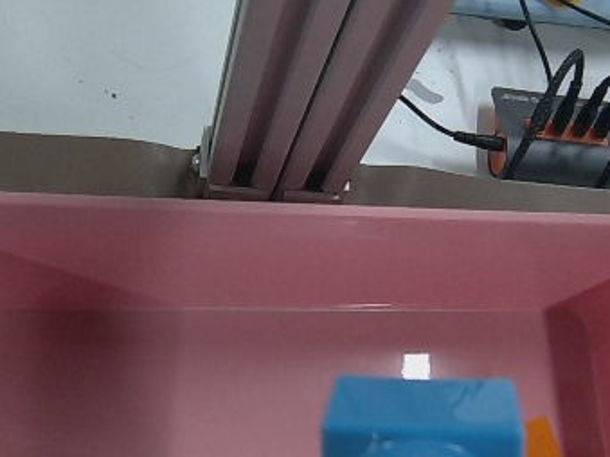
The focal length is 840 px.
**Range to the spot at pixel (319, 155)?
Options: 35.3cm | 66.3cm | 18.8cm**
35.3cm

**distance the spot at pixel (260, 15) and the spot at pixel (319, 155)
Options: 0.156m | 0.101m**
0.101m

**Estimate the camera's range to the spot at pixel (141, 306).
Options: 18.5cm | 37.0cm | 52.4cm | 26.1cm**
37.0cm

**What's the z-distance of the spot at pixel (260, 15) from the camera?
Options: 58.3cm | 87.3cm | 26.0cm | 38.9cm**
26.0cm

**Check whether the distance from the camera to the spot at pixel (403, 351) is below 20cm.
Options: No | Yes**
No

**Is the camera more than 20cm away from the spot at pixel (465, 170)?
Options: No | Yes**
Yes

